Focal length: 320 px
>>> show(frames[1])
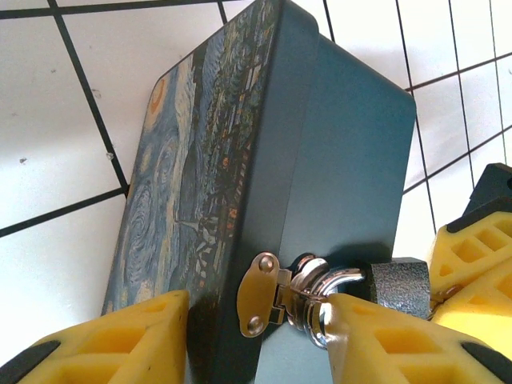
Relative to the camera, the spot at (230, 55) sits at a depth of 108 mm.
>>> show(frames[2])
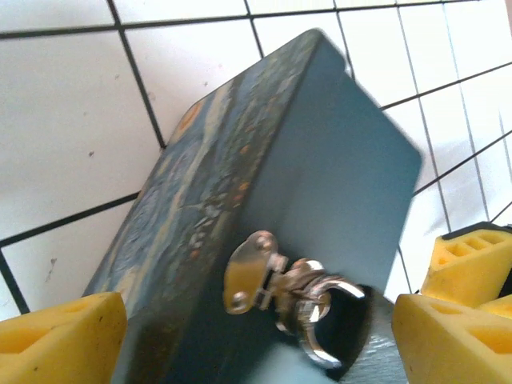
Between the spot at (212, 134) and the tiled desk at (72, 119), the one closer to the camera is the spot at (212, 134).
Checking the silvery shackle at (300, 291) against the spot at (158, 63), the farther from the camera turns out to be the spot at (158, 63).
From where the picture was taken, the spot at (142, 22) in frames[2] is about 198 mm away.
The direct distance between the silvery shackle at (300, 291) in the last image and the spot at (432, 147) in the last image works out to 349 mm.
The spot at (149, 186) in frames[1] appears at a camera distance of 161 mm.
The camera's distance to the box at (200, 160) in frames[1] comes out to 113 mm.
